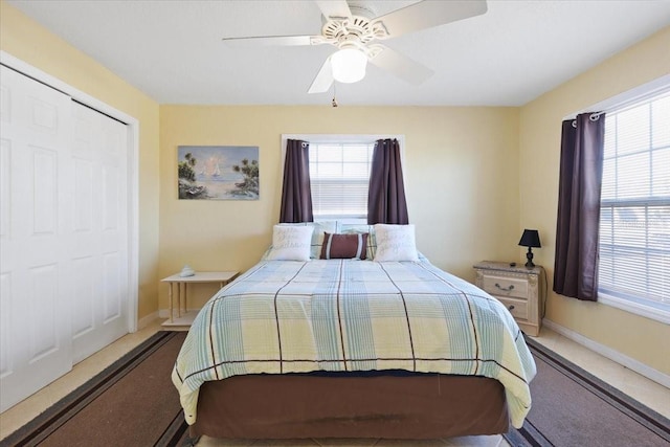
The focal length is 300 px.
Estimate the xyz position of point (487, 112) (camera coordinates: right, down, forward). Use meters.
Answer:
(1.79, -1.30, 3.55)

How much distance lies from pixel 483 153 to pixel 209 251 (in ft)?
11.2

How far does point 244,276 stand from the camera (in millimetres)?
2053

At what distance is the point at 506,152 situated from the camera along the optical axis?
3568 mm

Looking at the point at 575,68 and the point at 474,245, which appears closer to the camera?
the point at 575,68

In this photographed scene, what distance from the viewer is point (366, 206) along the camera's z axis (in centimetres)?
359

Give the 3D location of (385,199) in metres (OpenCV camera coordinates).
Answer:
(0.57, -0.27, 3.42)

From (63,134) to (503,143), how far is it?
13.8 ft

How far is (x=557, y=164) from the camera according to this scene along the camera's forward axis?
2.98m

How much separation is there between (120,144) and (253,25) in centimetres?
185

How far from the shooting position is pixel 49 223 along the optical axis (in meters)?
2.11

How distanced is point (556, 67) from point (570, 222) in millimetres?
1354

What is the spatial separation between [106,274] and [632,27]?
451 centimetres

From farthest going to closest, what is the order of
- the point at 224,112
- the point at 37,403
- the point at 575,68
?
1. the point at 224,112
2. the point at 575,68
3. the point at 37,403

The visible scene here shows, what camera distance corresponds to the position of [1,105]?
5.89 ft

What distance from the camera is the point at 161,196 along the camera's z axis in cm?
347

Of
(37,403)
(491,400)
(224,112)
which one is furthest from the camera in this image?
(224,112)

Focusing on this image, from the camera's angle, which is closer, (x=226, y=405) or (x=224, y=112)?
(x=226, y=405)

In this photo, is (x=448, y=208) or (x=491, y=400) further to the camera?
(x=448, y=208)

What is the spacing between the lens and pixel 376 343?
1.46 m

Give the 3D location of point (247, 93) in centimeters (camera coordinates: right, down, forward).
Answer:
(-91, -136, 316)

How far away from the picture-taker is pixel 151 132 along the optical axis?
332 cm

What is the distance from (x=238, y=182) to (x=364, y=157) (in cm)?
151
